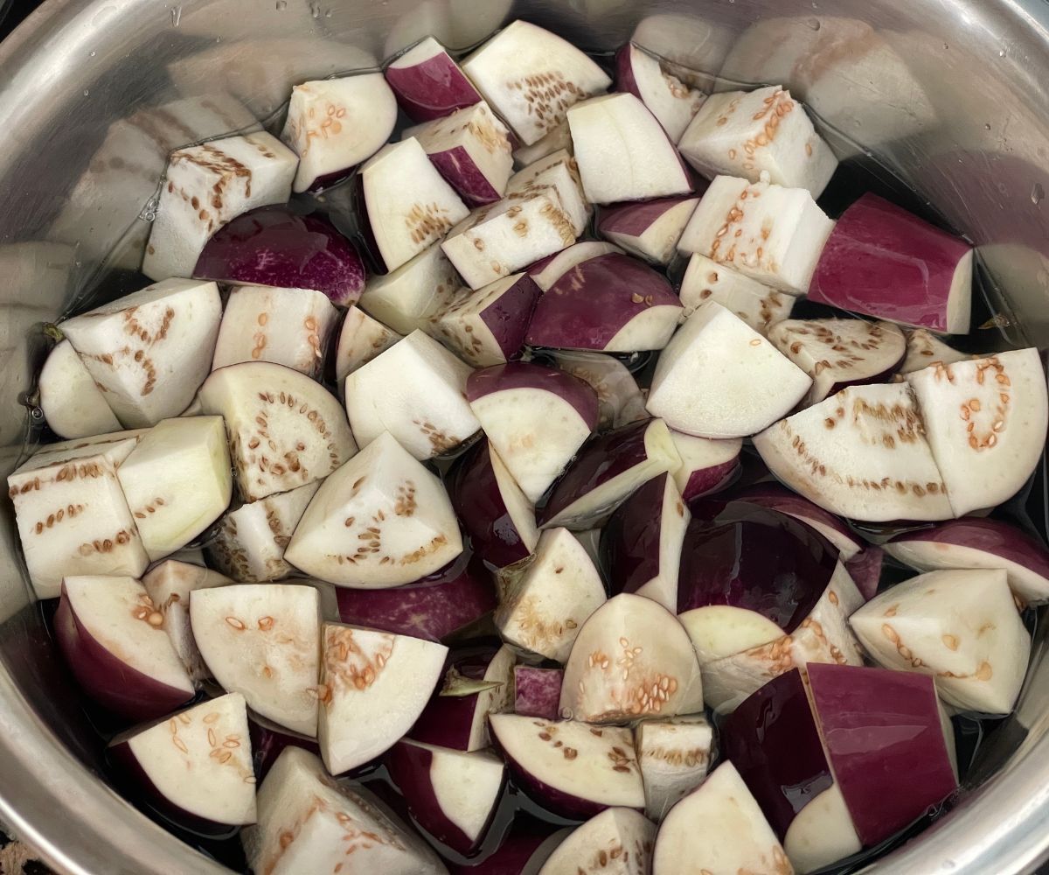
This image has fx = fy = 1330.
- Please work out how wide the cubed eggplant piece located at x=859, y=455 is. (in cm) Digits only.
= 3.0
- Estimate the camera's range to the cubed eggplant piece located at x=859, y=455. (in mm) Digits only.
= 294
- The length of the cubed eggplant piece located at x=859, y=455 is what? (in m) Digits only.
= 0.043
